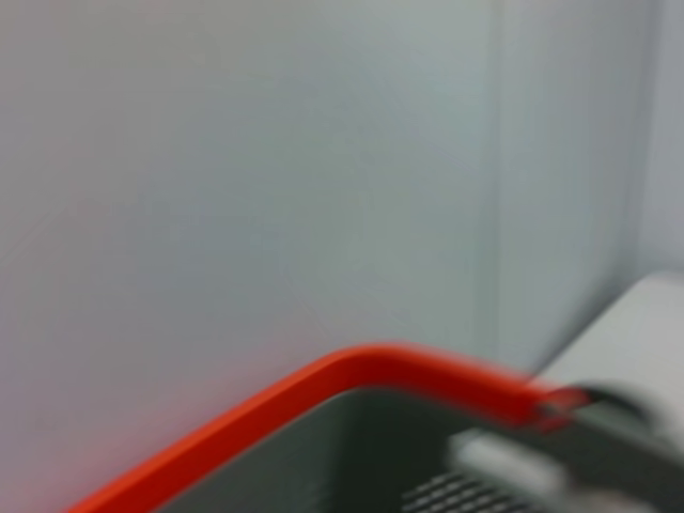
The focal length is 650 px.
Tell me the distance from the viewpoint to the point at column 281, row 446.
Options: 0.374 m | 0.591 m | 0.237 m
0.374 m
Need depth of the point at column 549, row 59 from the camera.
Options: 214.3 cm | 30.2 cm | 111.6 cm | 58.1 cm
58.1 cm
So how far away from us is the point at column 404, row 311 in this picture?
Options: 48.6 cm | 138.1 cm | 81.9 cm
48.6 cm
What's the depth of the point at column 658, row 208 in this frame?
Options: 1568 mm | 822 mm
822 mm
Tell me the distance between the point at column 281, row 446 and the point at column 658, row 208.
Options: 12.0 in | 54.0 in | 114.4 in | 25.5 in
25.5 in
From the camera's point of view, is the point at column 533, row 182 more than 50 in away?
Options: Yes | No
No
